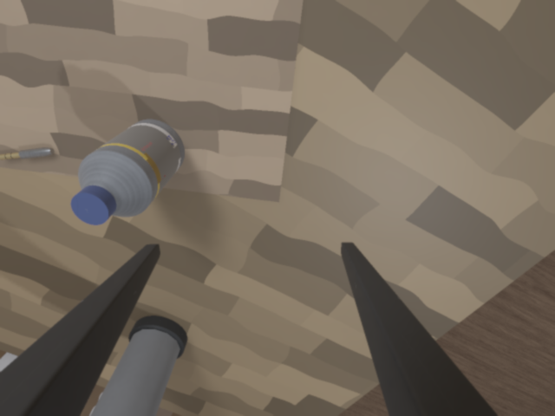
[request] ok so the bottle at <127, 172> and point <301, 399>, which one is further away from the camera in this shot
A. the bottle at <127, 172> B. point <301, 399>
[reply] B
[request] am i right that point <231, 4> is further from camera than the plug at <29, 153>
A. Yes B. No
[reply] B
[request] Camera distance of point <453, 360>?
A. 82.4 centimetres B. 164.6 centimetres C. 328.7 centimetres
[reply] B
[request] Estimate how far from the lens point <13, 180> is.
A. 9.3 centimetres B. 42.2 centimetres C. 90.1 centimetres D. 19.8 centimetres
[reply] B
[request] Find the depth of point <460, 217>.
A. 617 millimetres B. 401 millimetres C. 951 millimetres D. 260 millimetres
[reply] B
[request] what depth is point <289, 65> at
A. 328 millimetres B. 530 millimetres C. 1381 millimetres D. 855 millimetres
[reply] A
